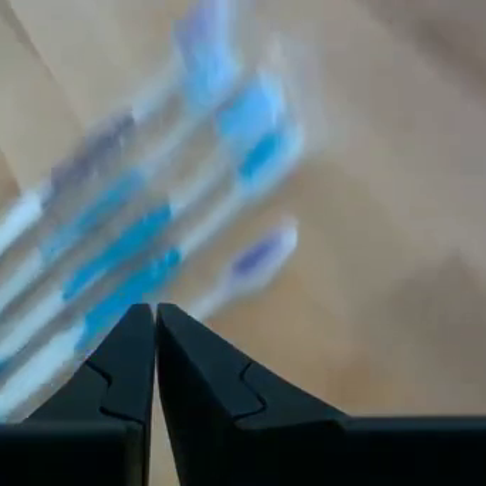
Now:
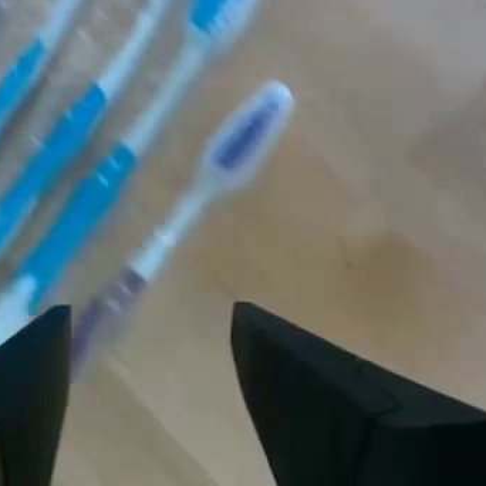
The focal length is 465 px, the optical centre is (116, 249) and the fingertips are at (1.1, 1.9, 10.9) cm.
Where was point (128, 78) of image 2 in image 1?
[191, 205]
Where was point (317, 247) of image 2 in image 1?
[303, 358]
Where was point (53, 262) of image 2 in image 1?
[104, 319]
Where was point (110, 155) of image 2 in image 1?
[164, 253]
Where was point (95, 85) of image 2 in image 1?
[167, 204]
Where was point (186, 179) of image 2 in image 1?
[214, 281]
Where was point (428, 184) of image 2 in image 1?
[396, 326]
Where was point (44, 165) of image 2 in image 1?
[118, 250]
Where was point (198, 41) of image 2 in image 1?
[241, 185]
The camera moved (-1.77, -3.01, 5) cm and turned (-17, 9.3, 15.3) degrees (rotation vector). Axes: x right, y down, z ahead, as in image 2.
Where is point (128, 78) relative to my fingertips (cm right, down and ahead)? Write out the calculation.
Match in image 1: (191, 205)
Lens distortion: small
Corrected for the turn = (191, 205) rotated by (17, -9.3, -15.3) degrees = (84, 50)
Disparity in x = 84 - 128 = -44 px
Pixels from centre = 84 - 116 = -32 px
Depth = (focal length × move right - pixels from centre × move ahead) / disparity = (465 × (-1.77) - (-32) × 5) / (-44) = (-823.05 - (-160)) / (-44) = -663.05 / (-44) = 15.1 cm
Right of the camera = (x - centre x) × depth / focal length = (128 - 116) × 15.1 / 465 = 0.4 cm
Down from the camera = (y - centre y) × depth / focal length = (78 - 249) × 15.1 / 465 = -5.6 cm
Offset = (right, down, depth) - fingertips = (0.4, -5.6, 15.1) - (1.1, 1.9, 10.9) = (-0.7, -7.5, 4.2) cm
Would the fingertips close on that exact spot? no
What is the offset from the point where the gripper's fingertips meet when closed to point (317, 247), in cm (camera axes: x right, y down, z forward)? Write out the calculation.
Match in image 1: (303, 358)
Lens distortion: small
Corrected for the turn = (303, 358) rotated by (17, -9.3, -15.3) degrees = (222, 177)
Disparity in x = 222 - 317 = -95 px
Pixels from centre = 222 - 116 = 106 px
Depth = (focal length × move right - pixels from centre × move ahead) / disparity = (465 × (-1.77) - 106 × 5) / (-95) = (-823.05 - 530) / (-95) = -1353.05 / (-95) = 14.2 cm
Right of the camera = (x - centre x) × depth / focal length = (317 - 116) × 14.2 / 465 = 6.1 cm
Down from the camera = (y - centre y) × depth / focal length = (247 - 249) × 14.2 / 465 = -0.1 cm
Offset = (right, down, depth) - fingertips = (6.1, -0.1, 14.2) - (1.1, 1.9, 10.9) = (5.0, -2.0, 3.3) cm
Would the fingertips close on that exact spot? no
